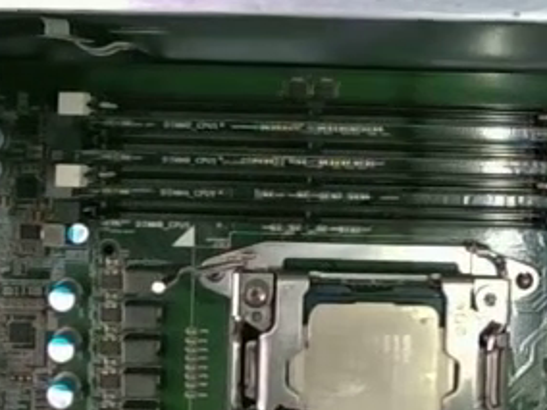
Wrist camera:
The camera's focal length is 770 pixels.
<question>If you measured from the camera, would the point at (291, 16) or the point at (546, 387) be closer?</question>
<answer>That would be the point at (291, 16).</answer>
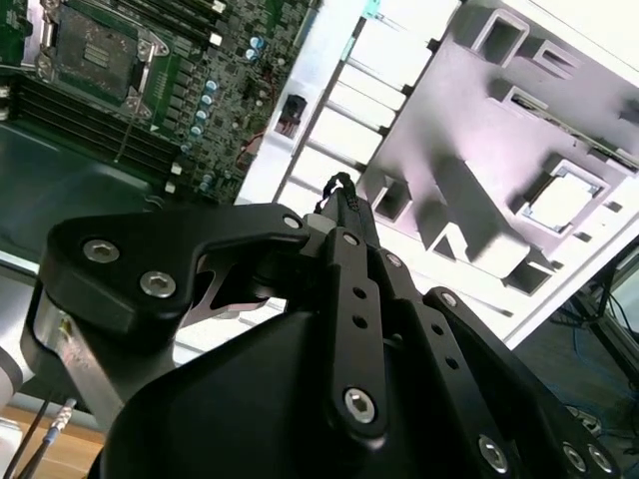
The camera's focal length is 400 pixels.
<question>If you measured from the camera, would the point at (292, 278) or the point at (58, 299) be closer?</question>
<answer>That would be the point at (58, 299).</answer>
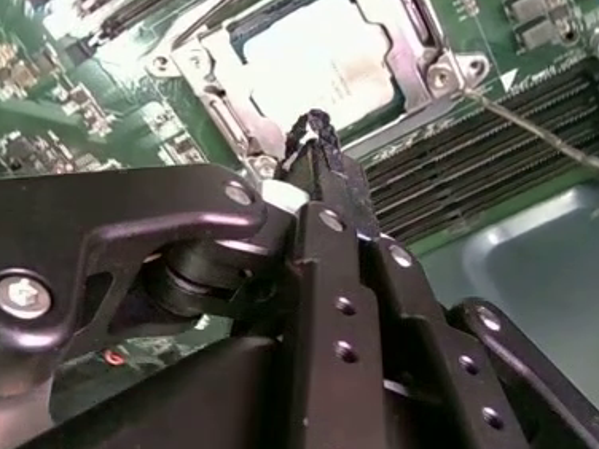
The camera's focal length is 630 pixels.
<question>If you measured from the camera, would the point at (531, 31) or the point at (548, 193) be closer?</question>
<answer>That would be the point at (531, 31).</answer>
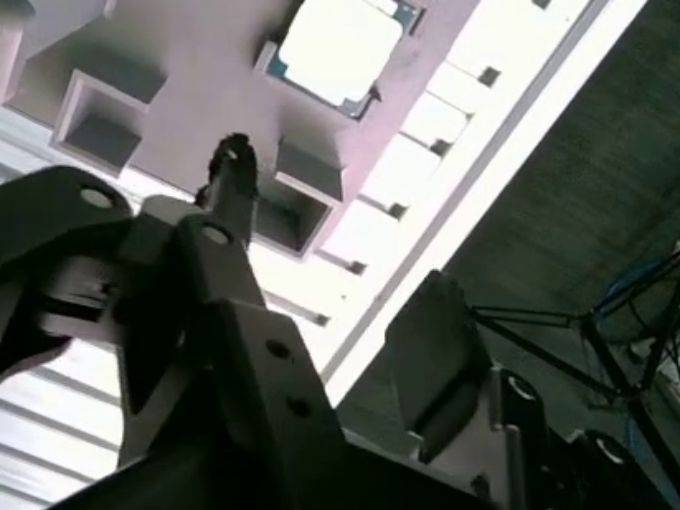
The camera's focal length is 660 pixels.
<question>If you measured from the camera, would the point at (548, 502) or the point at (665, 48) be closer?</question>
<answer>That would be the point at (548, 502).</answer>
